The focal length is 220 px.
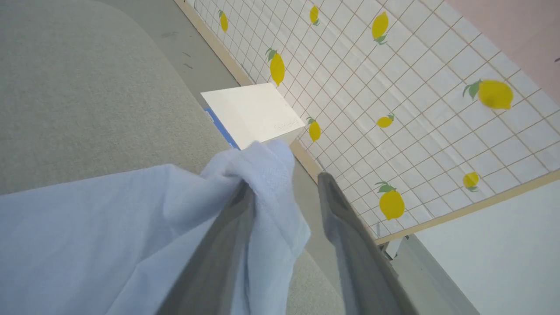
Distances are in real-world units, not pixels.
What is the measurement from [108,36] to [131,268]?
0.34m

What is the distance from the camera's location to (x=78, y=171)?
200mm

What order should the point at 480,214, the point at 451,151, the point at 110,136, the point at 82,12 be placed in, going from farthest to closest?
the point at 480,214, the point at 451,151, the point at 82,12, the point at 110,136

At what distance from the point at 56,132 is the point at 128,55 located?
163mm

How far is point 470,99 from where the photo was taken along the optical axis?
448mm

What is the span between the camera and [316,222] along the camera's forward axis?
742mm

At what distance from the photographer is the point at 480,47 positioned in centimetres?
40.8

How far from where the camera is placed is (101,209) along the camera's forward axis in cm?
19.3

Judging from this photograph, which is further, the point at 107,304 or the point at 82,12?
the point at 82,12

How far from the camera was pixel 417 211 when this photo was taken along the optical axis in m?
0.61

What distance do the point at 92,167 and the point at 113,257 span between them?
0.09 metres

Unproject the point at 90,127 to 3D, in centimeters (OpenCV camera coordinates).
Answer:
(-20.6, -3.1, 22.8)

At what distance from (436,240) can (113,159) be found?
38.36 inches

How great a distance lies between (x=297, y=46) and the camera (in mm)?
687

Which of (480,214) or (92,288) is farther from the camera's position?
(480,214)

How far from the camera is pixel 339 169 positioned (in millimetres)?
738

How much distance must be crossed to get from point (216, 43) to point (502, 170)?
1063mm

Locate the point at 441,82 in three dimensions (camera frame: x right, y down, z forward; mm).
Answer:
(357, -162, 472)

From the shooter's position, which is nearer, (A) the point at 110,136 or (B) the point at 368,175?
(A) the point at 110,136

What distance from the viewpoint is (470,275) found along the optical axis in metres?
0.73

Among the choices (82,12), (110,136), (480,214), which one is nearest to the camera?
(110,136)

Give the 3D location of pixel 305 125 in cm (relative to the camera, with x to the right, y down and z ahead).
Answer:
(8.8, -11.0, 77.5)

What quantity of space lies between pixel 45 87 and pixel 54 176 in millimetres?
116
